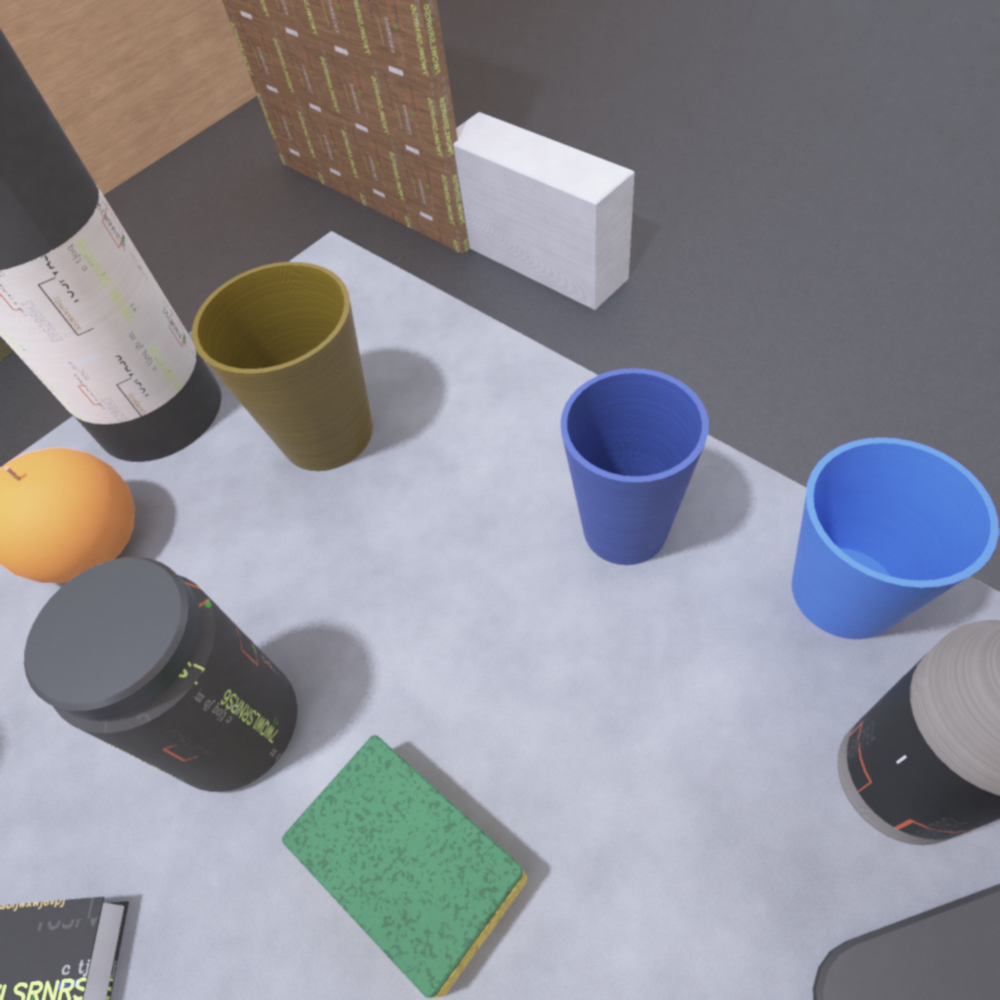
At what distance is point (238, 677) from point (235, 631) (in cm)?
2.0

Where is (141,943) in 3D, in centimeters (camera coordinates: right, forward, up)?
(-16.1, 32.8, -19.9)

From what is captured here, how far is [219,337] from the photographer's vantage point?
16.47 inches

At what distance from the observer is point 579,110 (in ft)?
7.854

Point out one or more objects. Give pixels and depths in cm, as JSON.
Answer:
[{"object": "cup", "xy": [634, 444], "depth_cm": 39.6}, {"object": "jar", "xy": [160, 675], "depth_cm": 26.6}]

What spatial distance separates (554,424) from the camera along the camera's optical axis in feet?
1.539

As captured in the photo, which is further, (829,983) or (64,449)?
(64,449)

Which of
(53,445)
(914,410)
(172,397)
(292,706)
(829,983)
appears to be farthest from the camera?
(914,410)

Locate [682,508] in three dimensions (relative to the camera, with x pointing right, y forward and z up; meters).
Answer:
(0.106, 0.425, -0.005)

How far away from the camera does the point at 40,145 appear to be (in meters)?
0.341

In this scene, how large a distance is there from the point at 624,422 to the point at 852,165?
215.4 centimetres

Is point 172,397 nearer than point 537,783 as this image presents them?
No

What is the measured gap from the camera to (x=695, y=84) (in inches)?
94.89

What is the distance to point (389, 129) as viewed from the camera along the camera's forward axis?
74.09 inches

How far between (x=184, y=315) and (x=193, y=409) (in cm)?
174.1

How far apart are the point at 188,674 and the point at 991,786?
0.934 feet

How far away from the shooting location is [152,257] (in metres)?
2.184

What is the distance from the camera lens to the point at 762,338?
1.759 metres
